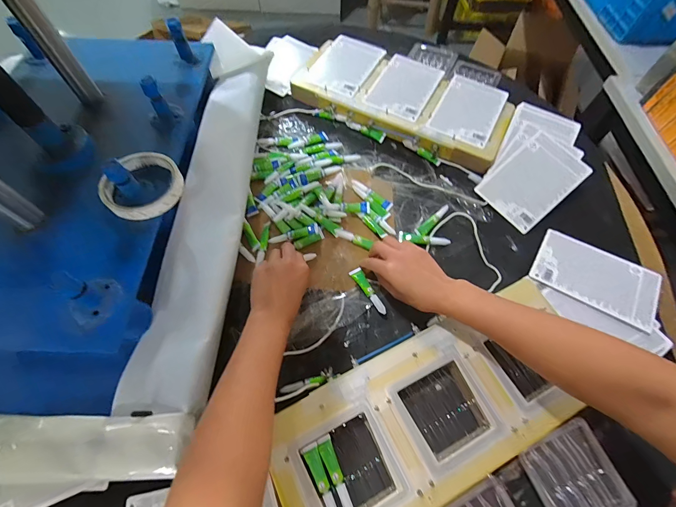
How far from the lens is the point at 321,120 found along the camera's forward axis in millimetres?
656

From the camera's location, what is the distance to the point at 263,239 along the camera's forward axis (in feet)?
1.701

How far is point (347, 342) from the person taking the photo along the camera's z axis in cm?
46.9

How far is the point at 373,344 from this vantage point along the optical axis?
0.470m

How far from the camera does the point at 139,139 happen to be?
1.445 feet

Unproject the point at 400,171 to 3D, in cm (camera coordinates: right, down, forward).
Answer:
(11.6, -15.3, 60.7)

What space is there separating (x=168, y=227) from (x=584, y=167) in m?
0.678

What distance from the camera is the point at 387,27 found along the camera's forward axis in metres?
2.325

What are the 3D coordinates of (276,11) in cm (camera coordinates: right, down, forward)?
(-39.2, -155.2, 208.7)

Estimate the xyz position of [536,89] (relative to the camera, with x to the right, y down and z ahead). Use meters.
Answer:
(0.811, -0.673, 1.331)

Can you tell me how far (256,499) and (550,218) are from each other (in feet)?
1.936

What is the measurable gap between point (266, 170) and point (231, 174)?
0.102 metres

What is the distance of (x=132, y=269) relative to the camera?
361 millimetres

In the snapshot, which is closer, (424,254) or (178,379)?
(178,379)

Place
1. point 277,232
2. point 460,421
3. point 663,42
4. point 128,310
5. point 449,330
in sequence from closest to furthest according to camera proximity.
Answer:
point 128,310 → point 460,421 → point 449,330 → point 277,232 → point 663,42

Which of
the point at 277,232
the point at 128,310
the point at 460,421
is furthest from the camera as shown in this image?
the point at 277,232

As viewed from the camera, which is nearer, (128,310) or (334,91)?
(128,310)

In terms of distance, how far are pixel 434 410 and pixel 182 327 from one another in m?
0.325

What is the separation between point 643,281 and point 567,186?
0.607 ft

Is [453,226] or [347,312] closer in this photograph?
[347,312]

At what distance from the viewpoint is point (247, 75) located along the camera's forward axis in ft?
1.906

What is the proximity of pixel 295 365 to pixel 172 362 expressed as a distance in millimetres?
153

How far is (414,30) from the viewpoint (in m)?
2.227
